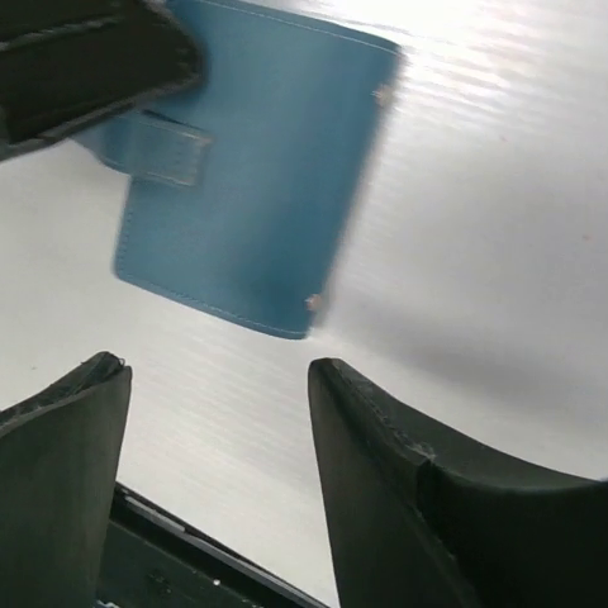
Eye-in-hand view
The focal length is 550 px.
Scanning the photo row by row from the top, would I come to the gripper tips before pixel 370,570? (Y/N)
Y
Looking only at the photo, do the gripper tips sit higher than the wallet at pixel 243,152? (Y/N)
N
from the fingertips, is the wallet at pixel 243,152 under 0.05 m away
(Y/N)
N
